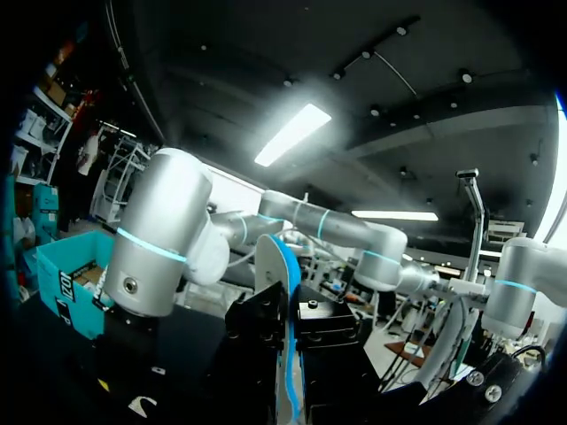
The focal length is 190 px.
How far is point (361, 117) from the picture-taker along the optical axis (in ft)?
6.690

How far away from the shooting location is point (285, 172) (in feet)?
13.839

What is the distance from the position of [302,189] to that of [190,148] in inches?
129.72

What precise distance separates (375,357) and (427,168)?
2.796 meters

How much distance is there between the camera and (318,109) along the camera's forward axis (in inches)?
61.75

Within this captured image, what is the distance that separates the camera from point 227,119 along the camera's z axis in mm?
2917

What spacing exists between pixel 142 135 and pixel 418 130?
5697mm

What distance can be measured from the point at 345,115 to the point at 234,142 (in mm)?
2455

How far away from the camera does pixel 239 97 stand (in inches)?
92.02

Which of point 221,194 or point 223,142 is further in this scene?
point 221,194

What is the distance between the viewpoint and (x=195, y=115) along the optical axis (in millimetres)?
2971

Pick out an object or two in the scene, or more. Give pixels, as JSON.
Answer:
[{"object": "blue insole", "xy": [272, 265]}]

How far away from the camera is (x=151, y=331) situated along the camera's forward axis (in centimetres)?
14.1

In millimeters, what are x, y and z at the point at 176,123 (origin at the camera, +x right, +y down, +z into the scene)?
(-2580, -2170, 3368)

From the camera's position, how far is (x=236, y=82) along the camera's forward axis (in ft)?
6.693

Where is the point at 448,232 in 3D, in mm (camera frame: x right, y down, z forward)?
(3958, 369, 3371)

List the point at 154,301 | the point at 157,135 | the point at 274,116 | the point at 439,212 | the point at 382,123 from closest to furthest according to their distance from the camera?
the point at 154,301 → the point at 382,123 → the point at 274,116 → the point at 439,212 → the point at 157,135

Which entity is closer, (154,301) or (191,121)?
(154,301)
